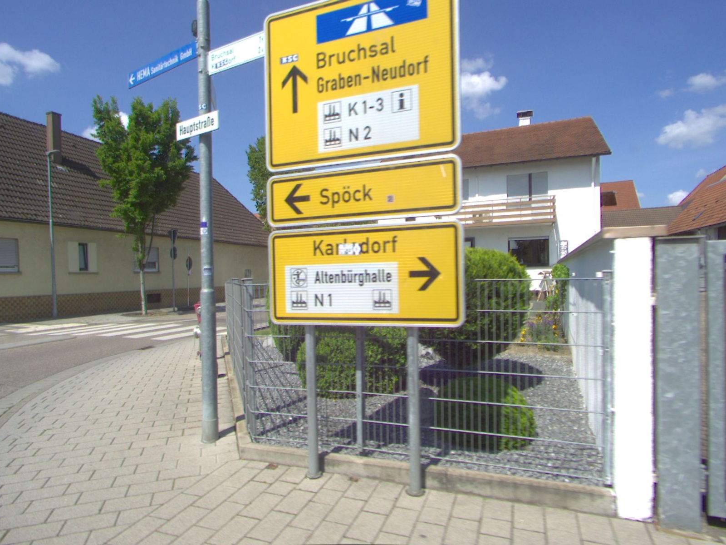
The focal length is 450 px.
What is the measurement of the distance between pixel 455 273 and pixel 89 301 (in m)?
21.3

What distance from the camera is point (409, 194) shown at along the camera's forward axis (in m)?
2.80

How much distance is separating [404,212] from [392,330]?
89cm

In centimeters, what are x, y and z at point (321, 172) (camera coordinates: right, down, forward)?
(-31, -73, 339)

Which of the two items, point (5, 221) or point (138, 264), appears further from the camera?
point (138, 264)

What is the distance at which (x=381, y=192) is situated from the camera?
2.87 metres

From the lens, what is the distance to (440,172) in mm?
2737

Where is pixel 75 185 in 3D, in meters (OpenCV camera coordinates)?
(-13.57, -3.97, 20.67)

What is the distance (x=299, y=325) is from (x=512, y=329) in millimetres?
2561

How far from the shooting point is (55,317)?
57.9 ft

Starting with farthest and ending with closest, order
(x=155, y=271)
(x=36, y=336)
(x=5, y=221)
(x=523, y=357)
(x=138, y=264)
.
(x=155, y=271) → (x=138, y=264) → (x=5, y=221) → (x=36, y=336) → (x=523, y=357)

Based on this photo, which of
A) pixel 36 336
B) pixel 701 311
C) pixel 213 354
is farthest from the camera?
pixel 36 336

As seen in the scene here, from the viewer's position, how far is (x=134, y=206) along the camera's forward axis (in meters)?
18.9

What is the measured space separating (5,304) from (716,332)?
20691mm

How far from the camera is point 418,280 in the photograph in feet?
9.12

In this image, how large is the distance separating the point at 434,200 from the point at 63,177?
23120 mm

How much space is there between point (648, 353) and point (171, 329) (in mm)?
13490

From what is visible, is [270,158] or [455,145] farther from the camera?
[270,158]

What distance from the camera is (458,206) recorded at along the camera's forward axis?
2739 mm

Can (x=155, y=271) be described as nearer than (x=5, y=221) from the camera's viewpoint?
No

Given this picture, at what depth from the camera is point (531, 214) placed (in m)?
20.5

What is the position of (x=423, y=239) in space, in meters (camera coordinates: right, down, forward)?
(0.37, -0.20, 2.76)

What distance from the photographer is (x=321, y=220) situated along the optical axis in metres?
3.06
